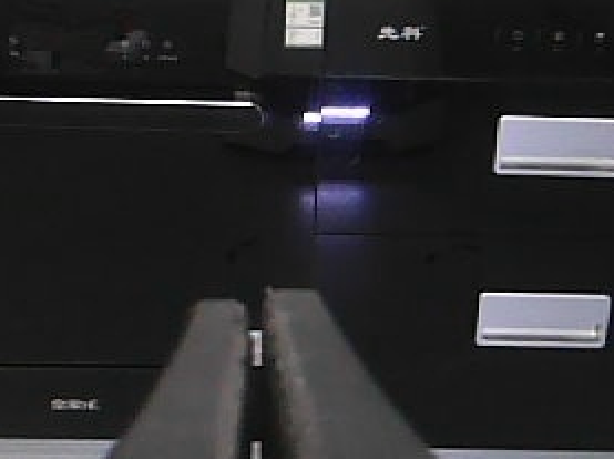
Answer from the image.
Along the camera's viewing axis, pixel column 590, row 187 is 1.3m out.
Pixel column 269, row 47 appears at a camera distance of 1.2m.
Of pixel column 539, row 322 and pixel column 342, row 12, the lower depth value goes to pixel column 342, row 12.
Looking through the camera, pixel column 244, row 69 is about 1.2m away.
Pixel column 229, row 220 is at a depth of 1.3m.
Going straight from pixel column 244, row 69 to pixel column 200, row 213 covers 0.2m.
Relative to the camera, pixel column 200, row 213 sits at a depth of 1.3m.
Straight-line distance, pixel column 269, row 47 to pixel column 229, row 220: 0.2m.
